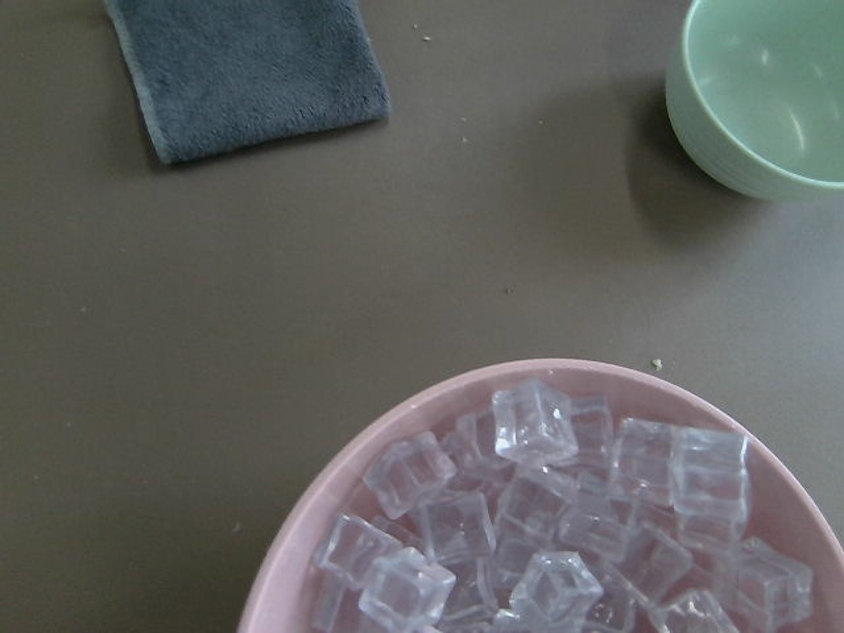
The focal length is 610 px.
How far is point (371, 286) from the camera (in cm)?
30.6
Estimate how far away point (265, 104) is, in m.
0.311
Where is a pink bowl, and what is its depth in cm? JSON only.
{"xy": [786, 520], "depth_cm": 21.1}
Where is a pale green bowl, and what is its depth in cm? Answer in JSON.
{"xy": [754, 82], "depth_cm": 35.8}
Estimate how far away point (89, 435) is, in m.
0.270
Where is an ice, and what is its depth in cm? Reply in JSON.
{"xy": [414, 468], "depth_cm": 22.4}
